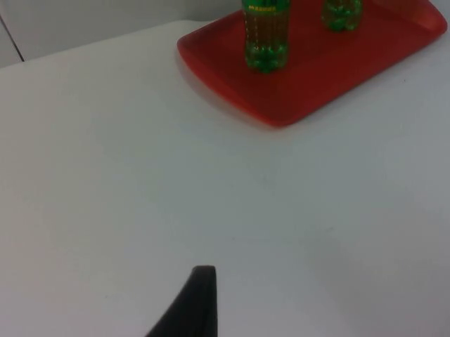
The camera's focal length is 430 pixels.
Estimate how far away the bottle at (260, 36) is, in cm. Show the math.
Actual size ≈ 5.8 cm
Edges: (245, 36), (287, 36)
Size in the image = 287 - 245 = 42 px
Depth = focal length · actual size / size in the image = 430 · 5.8 / 42 = 59.4 cm
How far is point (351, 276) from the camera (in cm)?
42.0
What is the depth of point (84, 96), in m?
0.634
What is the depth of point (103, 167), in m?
0.539
